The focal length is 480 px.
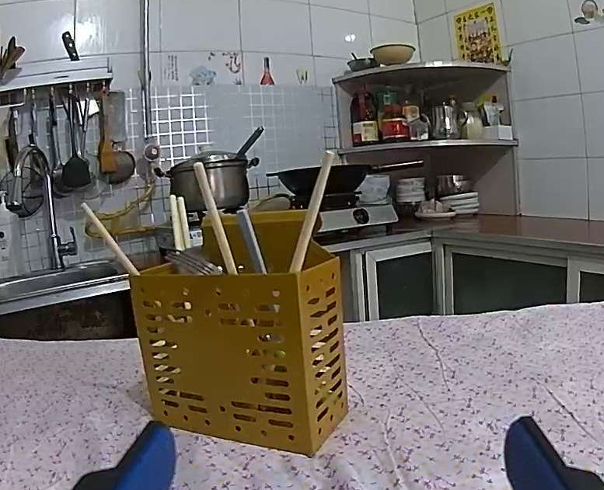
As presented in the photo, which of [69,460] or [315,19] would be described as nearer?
[69,460]

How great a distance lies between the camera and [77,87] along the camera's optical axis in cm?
146.6

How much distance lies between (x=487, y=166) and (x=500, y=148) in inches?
4.29

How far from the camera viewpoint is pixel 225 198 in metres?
1.41

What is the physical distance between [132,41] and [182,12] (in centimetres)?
23.4

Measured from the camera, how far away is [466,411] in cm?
34.6

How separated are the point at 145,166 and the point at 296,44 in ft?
2.76

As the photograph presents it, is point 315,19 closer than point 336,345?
No

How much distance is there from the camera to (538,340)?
1.544ft

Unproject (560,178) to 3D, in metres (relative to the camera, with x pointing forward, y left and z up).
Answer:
(1.688, -1.015, 0.282)

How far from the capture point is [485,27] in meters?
1.89

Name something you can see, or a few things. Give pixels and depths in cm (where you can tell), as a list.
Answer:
- fork (193,262)
- yellow utensil caddy (243,363): 32.9 cm
- flat metal handle (253,243)

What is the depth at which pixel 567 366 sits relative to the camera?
395 mm

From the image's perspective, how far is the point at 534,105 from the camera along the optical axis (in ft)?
5.72

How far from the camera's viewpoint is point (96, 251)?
155.2cm

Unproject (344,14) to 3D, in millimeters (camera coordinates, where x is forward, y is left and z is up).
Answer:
(2055, -182, 1087)

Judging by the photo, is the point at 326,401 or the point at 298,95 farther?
the point at 298,95

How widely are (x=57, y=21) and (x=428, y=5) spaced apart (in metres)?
1.72
